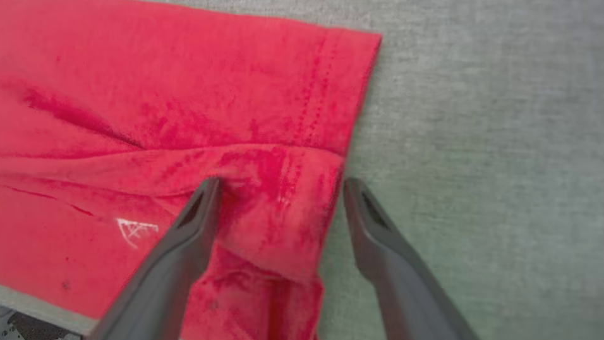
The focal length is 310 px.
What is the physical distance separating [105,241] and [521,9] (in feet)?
0.58

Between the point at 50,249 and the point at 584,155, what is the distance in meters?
0.21

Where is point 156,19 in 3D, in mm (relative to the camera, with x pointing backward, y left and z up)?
(-115, 57, 59)

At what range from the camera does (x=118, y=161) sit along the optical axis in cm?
11.8

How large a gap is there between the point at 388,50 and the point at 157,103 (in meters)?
0.09

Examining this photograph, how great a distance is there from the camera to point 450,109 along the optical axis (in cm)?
10.4

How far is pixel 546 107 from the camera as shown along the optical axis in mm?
99

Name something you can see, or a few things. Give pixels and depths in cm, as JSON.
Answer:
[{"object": "garment", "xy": [127, 89], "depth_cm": 11.8}]

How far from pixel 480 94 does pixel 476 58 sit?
1.2 cm

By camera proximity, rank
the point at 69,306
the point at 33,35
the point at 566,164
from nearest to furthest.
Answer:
1. the point at 566,164
2. the point at 33,35
3. the point at 69,306

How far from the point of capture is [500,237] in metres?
0.10

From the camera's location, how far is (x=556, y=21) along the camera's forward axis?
3.86 inches

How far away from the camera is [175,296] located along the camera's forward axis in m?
0.07

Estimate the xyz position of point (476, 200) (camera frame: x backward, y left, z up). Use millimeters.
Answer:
(-104, -57, -10)

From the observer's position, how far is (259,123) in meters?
0.11

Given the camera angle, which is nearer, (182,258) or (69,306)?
(182,258)

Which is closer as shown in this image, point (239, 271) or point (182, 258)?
point (182, 258)

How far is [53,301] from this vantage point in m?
0.14
